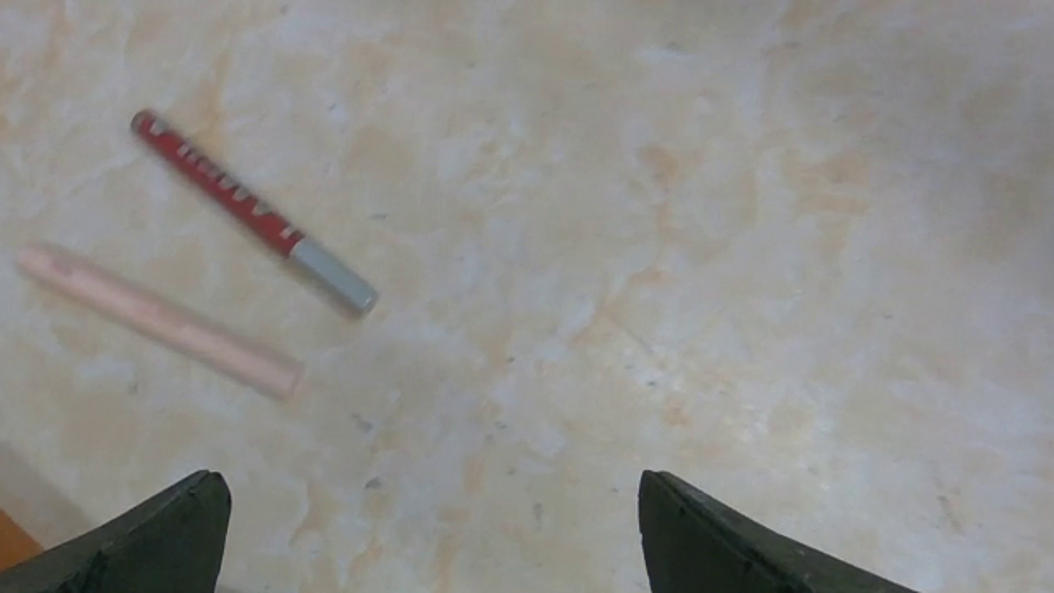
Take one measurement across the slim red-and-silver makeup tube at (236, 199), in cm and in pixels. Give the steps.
Real size ≈ 13.2 cm
Opposite edges: (134, 118), (371, 306)
Size in pixels = √((371 - 134)² + (306 - 118)²) = 303 px
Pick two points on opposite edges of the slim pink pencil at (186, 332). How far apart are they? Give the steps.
Real size ≈ 13.5 cm
Opposite edges: (21, 253), (295, 384)
Size in pixels = √((295 - 21)² + (384 - 253)²) = 304 px
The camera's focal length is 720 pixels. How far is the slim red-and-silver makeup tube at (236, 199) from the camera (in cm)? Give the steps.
Depth = focal length × real size / size in pixels = 720 × 13.2 / 303 = 31.4 cm
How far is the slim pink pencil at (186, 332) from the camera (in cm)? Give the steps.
Depth = focal length × real size / size in pixels = 720 × 13.5 / 304 = 32.0 cm
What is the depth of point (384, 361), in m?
0.306
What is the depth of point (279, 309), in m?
0.309
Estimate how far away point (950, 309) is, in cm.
31.0
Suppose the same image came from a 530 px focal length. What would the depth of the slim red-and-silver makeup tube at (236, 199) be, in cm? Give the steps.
Depth = focal length × real size / size in pixels = 530 × 13.2 / 303 = 23.1 cm
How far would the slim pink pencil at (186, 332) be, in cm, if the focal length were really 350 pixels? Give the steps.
Depth = focal length × real size / size in pixels = 350 × 13.5 / 304 = 15.5 cm
